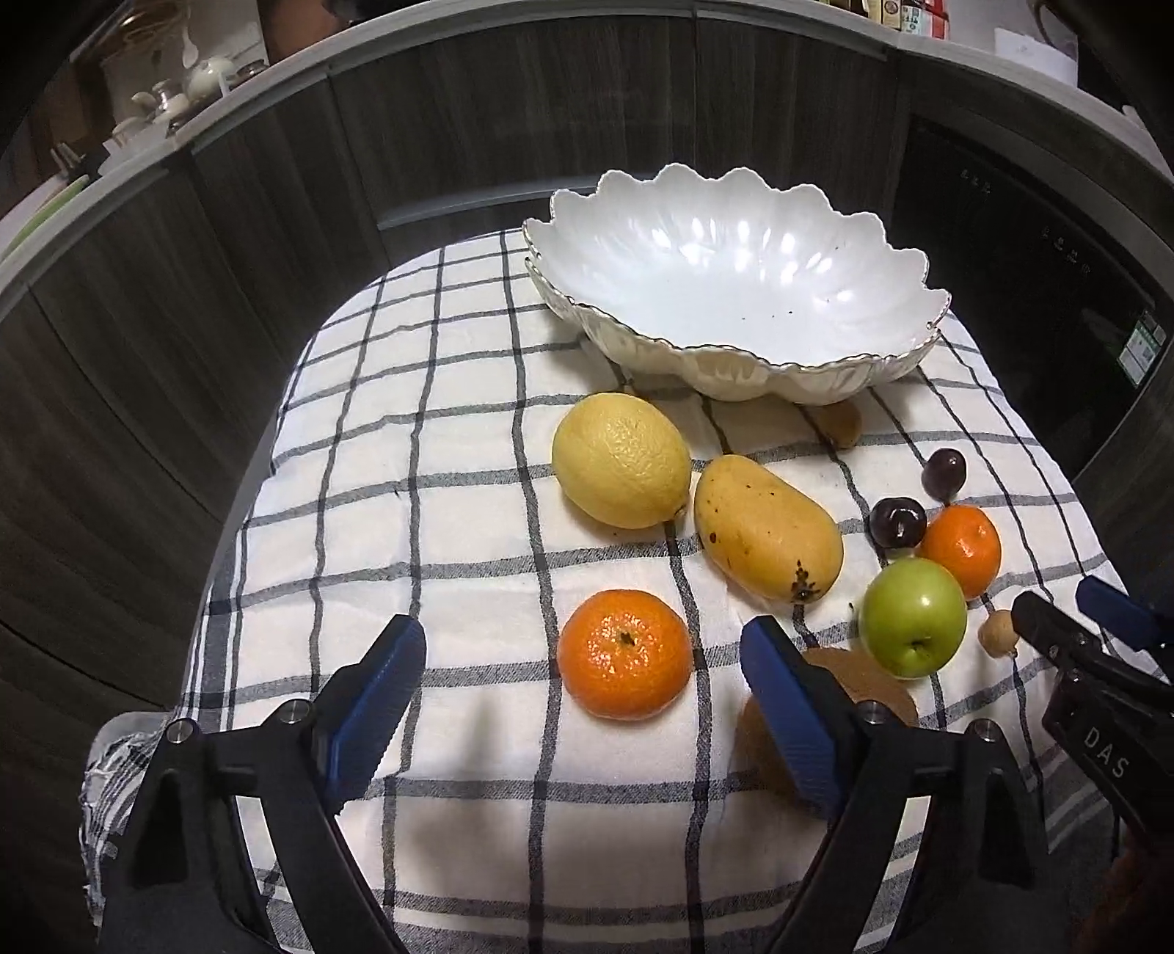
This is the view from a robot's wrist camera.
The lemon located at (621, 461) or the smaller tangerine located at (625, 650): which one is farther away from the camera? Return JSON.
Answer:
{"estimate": "lemon"}
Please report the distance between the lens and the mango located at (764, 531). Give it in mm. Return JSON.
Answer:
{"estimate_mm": 162}
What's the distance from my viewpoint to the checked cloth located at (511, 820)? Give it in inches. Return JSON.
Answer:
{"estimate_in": 5}
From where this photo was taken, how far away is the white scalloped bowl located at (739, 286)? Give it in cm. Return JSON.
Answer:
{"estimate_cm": 30}
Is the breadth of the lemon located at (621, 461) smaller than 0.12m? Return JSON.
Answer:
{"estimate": true}
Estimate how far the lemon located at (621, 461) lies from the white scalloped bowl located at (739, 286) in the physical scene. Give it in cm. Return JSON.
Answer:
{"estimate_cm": 22}
